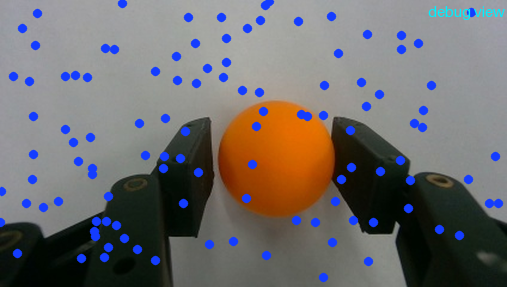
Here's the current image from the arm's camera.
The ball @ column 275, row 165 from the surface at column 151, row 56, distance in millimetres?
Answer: 77
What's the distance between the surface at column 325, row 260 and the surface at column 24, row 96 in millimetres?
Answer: 149
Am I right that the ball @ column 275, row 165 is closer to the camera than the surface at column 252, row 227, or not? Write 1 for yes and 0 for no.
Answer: 1
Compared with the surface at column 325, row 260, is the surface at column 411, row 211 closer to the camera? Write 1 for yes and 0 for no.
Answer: 1
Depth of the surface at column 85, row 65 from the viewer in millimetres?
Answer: 114
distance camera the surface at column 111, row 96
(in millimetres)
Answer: 113
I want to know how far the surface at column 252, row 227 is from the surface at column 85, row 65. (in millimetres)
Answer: 102
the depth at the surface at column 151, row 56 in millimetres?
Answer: 114
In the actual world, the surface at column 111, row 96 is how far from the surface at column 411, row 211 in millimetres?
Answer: 119
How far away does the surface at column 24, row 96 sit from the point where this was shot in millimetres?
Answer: 113
